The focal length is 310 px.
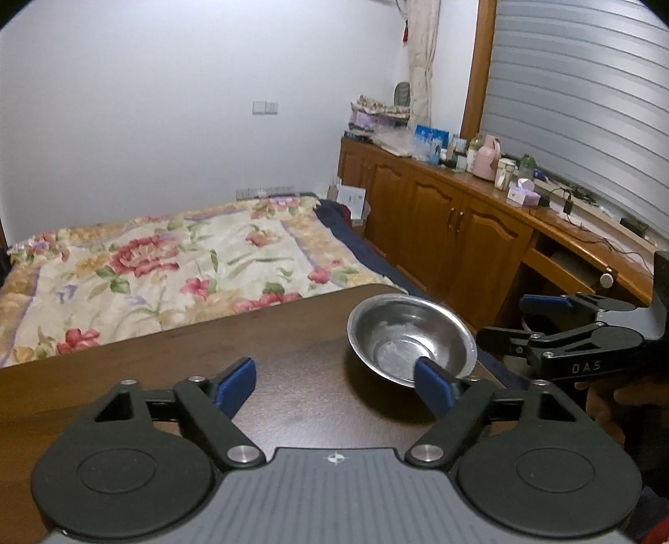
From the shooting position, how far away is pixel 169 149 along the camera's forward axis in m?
1.576

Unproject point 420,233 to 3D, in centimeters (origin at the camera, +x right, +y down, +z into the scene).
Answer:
(44.0, -30.8, 160.5)

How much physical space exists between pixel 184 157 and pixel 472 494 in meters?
2.076

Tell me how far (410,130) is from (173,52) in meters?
1.601

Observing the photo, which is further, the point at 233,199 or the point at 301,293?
the point at 233,199

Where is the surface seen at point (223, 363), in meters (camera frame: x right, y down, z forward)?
(-0.113, 0.071, 0.289)

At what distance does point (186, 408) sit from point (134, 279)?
3.010ft

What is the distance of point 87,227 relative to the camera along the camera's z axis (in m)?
0.997

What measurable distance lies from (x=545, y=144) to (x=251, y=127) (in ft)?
5.753

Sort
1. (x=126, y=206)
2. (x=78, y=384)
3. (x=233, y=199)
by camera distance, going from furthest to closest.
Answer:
(x=233, y=199), (x=126, y=206), (x=78, y=384)

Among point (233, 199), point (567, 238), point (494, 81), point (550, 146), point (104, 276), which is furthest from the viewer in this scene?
point (233, 199)

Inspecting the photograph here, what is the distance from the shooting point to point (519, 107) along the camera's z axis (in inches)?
51.19

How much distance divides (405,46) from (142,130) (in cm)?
192.3

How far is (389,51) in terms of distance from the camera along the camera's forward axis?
5.930 feet

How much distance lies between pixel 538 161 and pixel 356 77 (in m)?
1.367

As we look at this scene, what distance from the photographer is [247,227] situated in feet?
3.792

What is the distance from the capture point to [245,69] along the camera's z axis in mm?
1509

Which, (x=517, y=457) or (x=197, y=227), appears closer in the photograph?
(x=517, y=457)

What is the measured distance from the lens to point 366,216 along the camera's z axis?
201.4 centimetres

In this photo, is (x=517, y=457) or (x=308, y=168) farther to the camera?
(x=308, y=168)

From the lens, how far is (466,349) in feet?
0.983

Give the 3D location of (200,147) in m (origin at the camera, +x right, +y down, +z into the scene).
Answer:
(-0.860, -0.903, 1.674)

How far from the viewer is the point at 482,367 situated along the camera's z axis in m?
0.326
